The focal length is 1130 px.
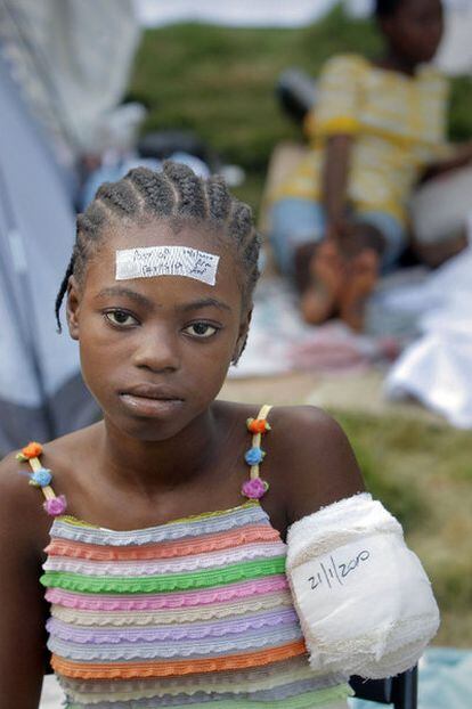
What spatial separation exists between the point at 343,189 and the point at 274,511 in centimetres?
385

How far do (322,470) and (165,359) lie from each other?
0.31 m

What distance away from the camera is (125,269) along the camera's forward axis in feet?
4.27

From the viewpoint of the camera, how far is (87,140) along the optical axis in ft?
18.5

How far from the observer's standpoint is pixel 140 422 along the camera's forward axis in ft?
4.25

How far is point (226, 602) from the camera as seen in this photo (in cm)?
139

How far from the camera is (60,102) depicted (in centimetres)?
546

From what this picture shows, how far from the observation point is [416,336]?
464 centimetres

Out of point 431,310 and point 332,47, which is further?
point 332,47

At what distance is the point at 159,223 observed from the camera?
1332 millimetres

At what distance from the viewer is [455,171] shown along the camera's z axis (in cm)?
545

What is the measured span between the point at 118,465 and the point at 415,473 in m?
2.31

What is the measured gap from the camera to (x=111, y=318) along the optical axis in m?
1.31

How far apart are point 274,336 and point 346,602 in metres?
3.48

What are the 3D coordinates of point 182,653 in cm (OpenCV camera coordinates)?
(-6, 37, 139)

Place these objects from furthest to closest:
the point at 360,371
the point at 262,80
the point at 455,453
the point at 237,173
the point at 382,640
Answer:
the point at 262,80, the point at 237,173, the point at 360,371, the point at 455,453, the point at 382,640

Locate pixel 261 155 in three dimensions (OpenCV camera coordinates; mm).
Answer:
(153, -1184, 6750)

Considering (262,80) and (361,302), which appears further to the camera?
(262,80)

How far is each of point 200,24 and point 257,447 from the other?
727 cm

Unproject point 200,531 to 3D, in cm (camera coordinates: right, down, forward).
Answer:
(-4, 22, 141)

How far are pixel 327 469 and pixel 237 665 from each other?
270 mm

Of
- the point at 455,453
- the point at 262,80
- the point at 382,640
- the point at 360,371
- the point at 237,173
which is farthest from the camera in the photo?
the point at 262,80

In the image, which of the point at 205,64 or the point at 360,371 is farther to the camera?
the point at 205,64
